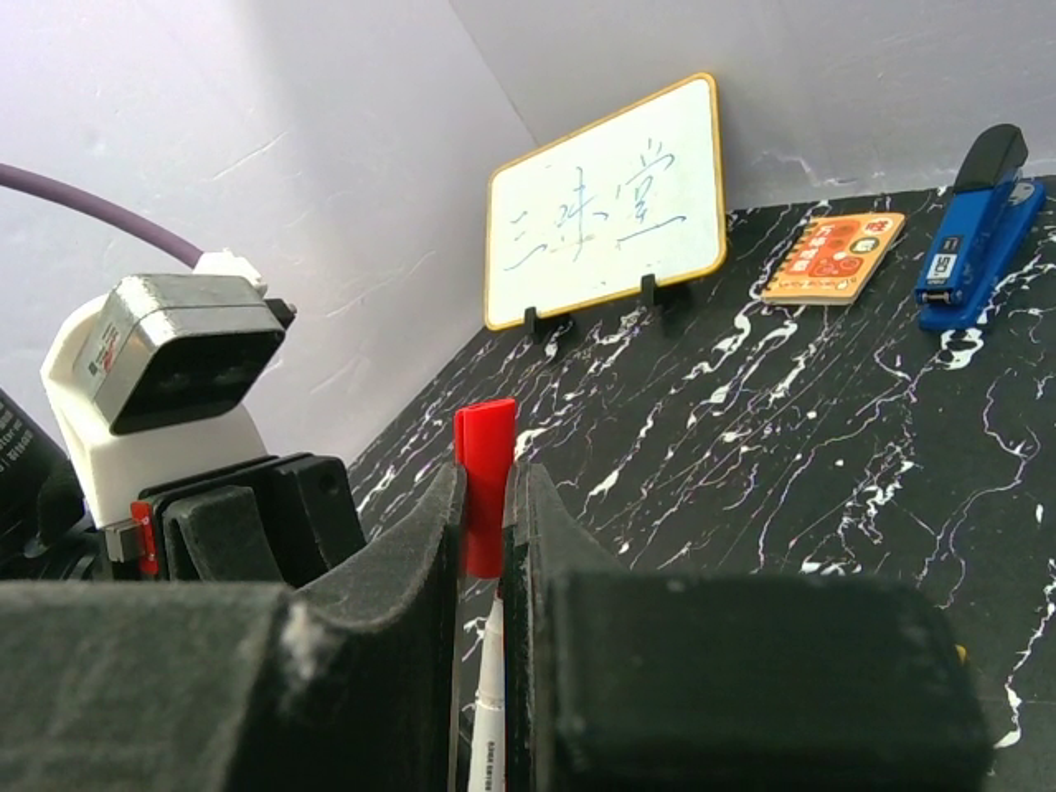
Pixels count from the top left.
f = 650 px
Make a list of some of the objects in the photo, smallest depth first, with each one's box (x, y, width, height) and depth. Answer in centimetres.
- blue stapler: [914, 124, 130, 208]; 41.8 cm
- orange spiral notebook: [761, 213, 145, 92]; 52.0 cm
- small whiteboard: [485, 74, 241, 256]; 70.0 cm

